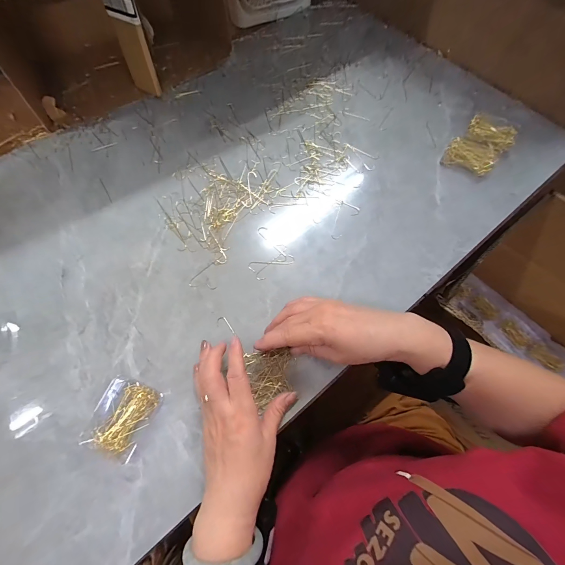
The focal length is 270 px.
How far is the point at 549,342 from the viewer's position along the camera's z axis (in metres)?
0.743

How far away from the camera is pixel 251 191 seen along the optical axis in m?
0.421

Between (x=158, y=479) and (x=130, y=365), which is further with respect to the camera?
(x=130, y=365)

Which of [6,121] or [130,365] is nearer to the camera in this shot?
[130,365]

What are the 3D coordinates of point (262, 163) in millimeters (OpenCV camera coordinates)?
(-33, -195, 443)

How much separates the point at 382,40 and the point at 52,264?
75.2cm

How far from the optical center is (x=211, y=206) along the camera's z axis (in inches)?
16.13

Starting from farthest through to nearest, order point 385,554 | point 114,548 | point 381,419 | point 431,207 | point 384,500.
1. point 381,419
2. point 431,207
3. point 114,548
4. point 384,500
5. point 385,554

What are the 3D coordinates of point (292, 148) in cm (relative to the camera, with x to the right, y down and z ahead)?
(1.6, -22.5, 45.6)

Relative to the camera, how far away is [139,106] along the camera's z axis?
49.6cm

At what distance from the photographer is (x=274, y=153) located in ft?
1.477

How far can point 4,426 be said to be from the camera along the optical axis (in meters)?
0.302

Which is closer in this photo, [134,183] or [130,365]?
[130,365]

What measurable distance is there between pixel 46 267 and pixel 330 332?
396 millimetres

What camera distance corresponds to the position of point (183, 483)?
288mm

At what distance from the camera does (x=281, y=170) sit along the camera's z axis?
437 millimetres

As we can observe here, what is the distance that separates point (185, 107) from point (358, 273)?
0.432 m

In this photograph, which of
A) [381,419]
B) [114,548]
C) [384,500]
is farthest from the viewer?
[381,419]

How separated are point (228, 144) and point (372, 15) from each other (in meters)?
0.500

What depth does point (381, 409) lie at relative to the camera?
0.465 m

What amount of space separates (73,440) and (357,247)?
41.2 cm

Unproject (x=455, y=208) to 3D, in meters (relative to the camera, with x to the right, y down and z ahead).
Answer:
(0.258, -0.111, 0.414)

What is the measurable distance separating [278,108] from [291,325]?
0.415 meters
